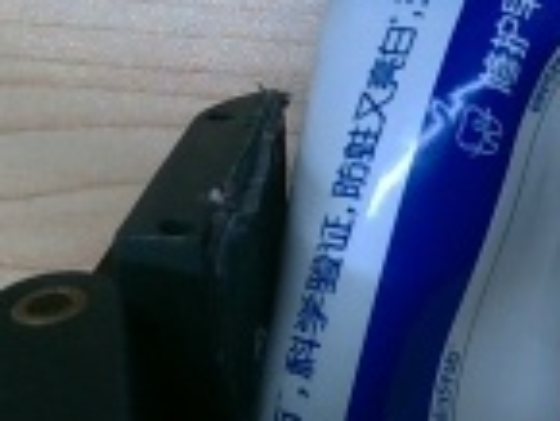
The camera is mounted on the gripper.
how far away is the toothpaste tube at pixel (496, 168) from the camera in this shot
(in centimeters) Roughly 8 cm from the viewpoint.
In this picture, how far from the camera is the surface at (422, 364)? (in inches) It's roughly 3 in from the lens.
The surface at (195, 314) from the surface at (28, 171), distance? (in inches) About 2 in.
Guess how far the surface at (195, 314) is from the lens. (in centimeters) Maybe 7 cm.
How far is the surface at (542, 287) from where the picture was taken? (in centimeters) Roughly 9 cm.
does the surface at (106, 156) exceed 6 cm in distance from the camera Yes.
